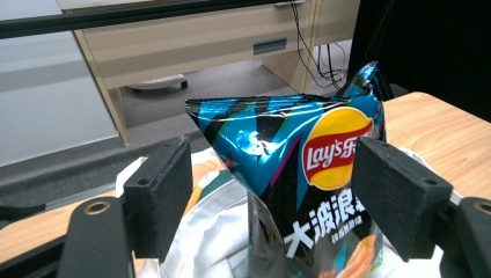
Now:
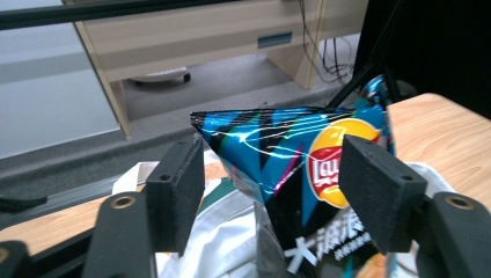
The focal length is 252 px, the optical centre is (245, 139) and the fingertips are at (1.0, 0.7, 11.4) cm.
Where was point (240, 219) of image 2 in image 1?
[238, 208]
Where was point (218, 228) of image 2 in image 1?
[217, 216]
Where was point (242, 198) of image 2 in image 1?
[240, 187]
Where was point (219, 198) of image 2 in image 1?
[218, 187]
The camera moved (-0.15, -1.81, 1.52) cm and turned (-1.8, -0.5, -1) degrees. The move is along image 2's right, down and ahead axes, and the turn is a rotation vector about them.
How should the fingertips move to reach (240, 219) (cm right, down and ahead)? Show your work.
Same point in image 1: (238, 208)
Lens distortion: small
Corrected for the turn = (238, 208) rotated by (1.8, 0.5, 1) degrees = (239, 199)
Disparity in y = 199 - 219 = -20 px
Pixels from centre = 199 - 139 = 60 px
Depth = (focal length * move down - pixels from centre * move ahead) / disparity = (252 * (-1.81) - 60 * 1.52) / (-20) = (-456.12 - 91.2) / (-20) = -547.32 / (-20) = 27.4 cm
Right of the camera = (x - centre x) * depth / focal length = (240 - 245) * 27.4 / 252 = -0.5 cm
Down from the camera = (y - centre y) * depth / focal length = (219 - 139) * 27.4 / 252 = 8.7 cm
Offset = (right, down, depth) - fingertips = (-0.5, 8.7, 27.4) - (1.0, 0.7, 11.4) = (-1.5, 8.0, 16.0) cm
Is that point where the fingertips would close? no
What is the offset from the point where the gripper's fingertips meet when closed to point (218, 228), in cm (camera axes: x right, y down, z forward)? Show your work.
Same point in image 1: (217, 216)
Lens distortion: small
Corrected for the turn = (217, 216) rotated by (1.8, 0.5, 1) degrees = (218, 207)
Disparity in y = 207 - 228 = -21 px
Pixels from centre = 207 - 139 = 68 px
Depth = (focal length * move down - pixels from centre * move ahead) / disparity = (252 * (-1.81) - 68 * 1.52) / (-21) = (-456.12 - 103.36) / (-21) = -559.48 / (-21) = 26.6 cm
Right of the camera = (x - centre x) * depth / focal length = (218 - 245) * 26.6 / 252 = -2.9 cm
Down from the camera = (y - centre y) * depth / focal length = (228 - 139) * 26.6 / 252 = 9.4 cm
Offset = (right, down, depth) - fingertips = (-2.9, 9.4, 26.6) - (1.0, 0.7, 11.4) = (-3.9, 8.7, 15.2) cm
Is that point where the fingertips would close? no
